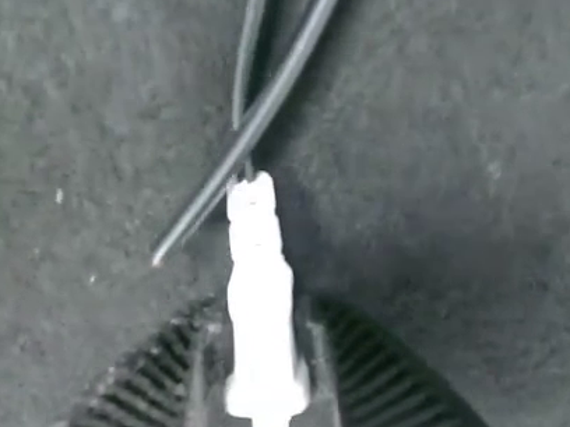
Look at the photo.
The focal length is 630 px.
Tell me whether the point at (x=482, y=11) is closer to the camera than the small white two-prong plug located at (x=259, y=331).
Yes

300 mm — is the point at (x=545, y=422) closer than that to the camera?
Yes

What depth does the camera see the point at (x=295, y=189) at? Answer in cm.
Roughly 11.3 cm

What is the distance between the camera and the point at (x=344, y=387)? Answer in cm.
Roughly 10.1 cm

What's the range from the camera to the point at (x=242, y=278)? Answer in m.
Roughly 0.113 m

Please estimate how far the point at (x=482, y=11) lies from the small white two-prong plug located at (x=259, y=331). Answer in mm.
Roughly 66 mm

